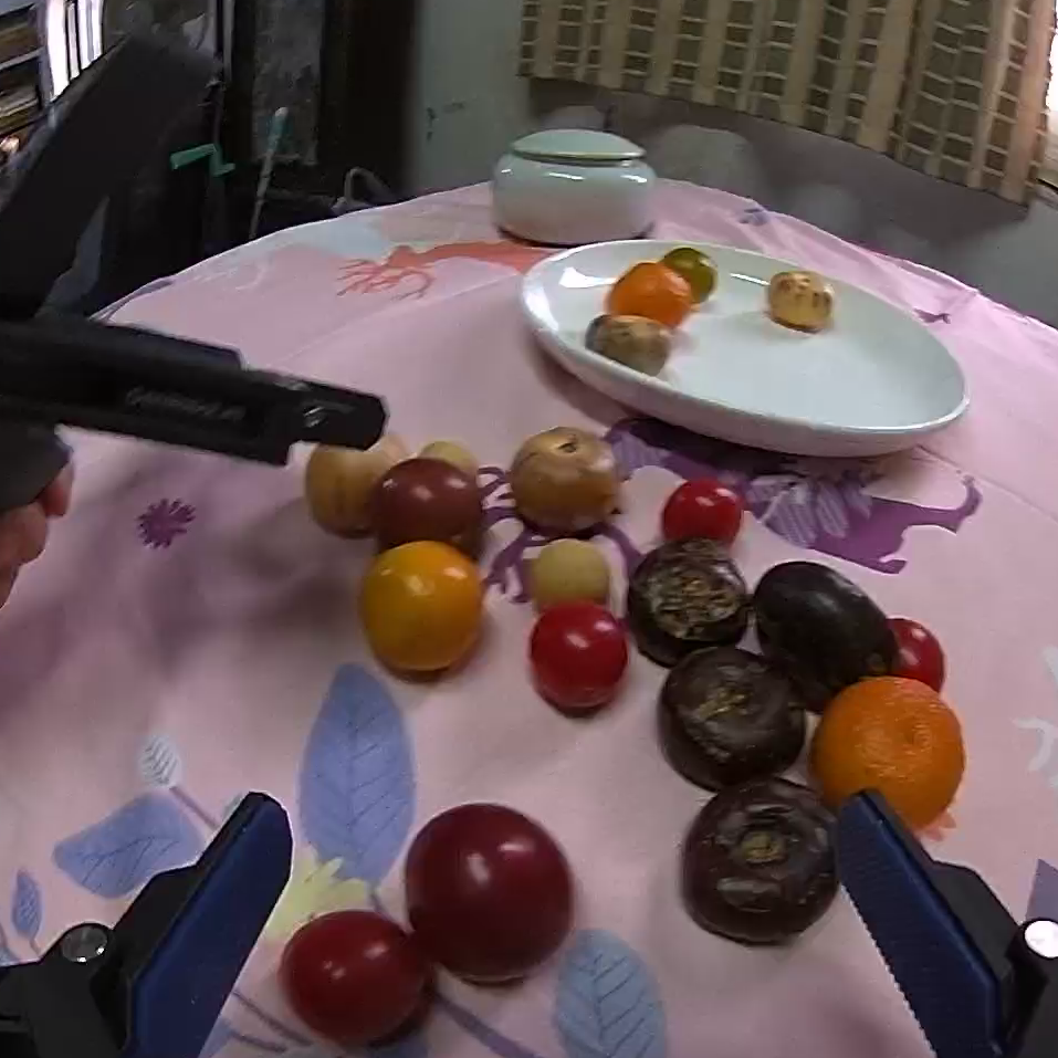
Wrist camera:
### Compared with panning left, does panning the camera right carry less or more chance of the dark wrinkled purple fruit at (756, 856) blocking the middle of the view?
More

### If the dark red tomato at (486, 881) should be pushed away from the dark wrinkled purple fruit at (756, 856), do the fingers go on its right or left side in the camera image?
Right

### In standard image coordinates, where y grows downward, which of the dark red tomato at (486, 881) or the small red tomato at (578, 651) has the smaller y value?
The small red tomato

